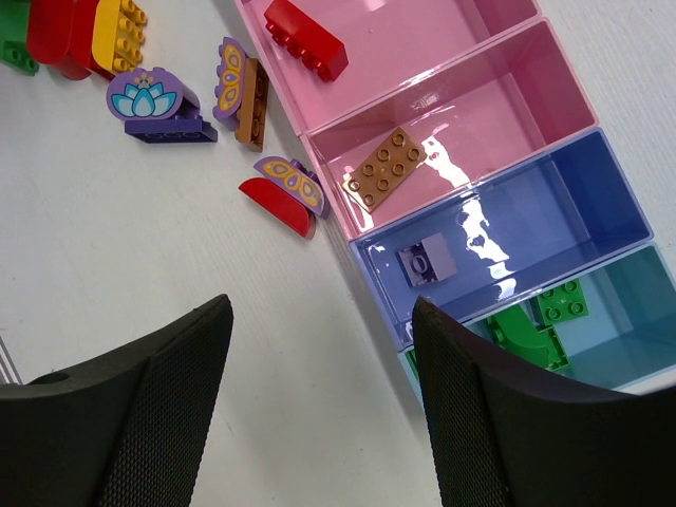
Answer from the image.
How far must I translate sideways so my jaws align with the pink bin @ x=477, y=81 (mm)?
Answer:
109 mm to the right
left or right of the jaws: the blue bin @ x=560, y=213
Answer:
Right
I need the approach-axis distance from the fingertips to the blue bin @ x=560, y=213. I need it in mm.
Answer:
143 mm
If the gripper moves 100 mm in the direction it points, is it still short of the pink bin @ x=477, y=81, or not?
Answer:
Yes
